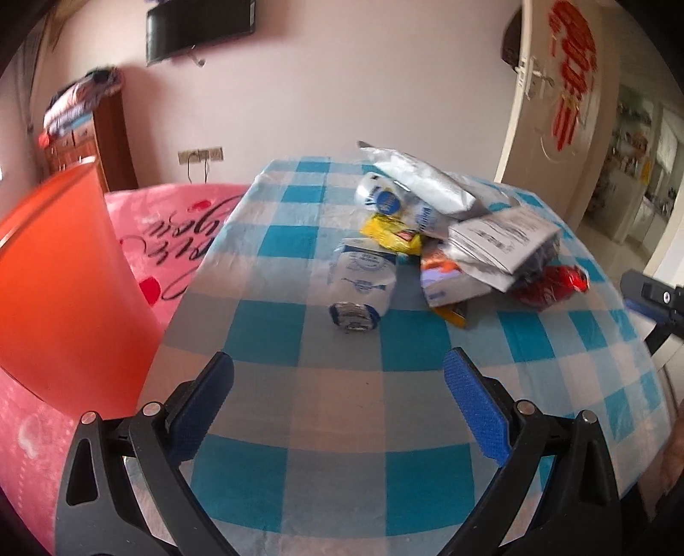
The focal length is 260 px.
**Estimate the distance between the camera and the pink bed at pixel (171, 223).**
The distance from the camera to the pink bed at pixel (171, 223) is 0.481 metres.

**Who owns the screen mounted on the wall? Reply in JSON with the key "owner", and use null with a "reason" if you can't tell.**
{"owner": null, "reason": "The photo doesn't show who owns the screen."}

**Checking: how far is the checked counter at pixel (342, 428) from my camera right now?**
The camera is separated from the checked counter at pixel (342, 428) by 0.140 metres.

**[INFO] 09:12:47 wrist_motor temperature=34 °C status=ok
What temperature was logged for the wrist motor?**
The log gives the wrist motor temperature as 34 °C.

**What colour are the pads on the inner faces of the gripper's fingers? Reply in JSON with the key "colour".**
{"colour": "blue"}

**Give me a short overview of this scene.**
A gripper reaches over a table with a checked cloth, where a pile of packets, boxes and a container sits towards the far side. A large orange container stands on the left in front of a pink bed. Behind them are a pale wall with a screen mounted high up and an open door with a red decoration.

